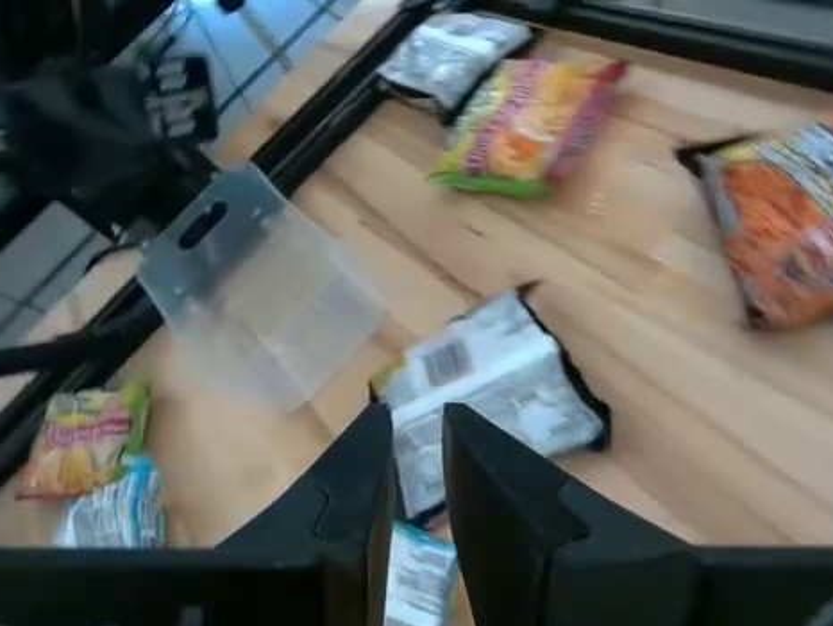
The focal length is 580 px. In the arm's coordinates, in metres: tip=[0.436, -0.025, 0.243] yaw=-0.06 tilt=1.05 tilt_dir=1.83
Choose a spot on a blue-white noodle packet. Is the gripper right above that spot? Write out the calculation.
Blue-white noodle packet: pixel (115, 519)
Going straight down, the gripper lands at: (624, 612)
Gap right in the picture ≈ -0.323 m
Gap up in the picture ≈ 0.074 m
Picture right, in the arm's axes = (cos(yaw), sin(yaw)) = (cos(-0.06), sin(-0.06)) = (0.998, -0.060)
Picture up, in the arm's axes = (-sin(yaw), cos(yaw)) = (0.060, 0.998)
Move = gap right × picture right + gap up × picture up = -0.323 × (0.998, -0.060) + 0.074 × (0.060, 0.998) = (-0.318, 0.093) m
Target = tip + move = (0.436, -0.025) + (-0.318, 0.093) = (0.118, 0.068) m
Distance to move = √((-0.318)² + 0.093²) = 0.331 m
Lined up (within 0.02 m)? 0.331 ≥ 0.02, so no
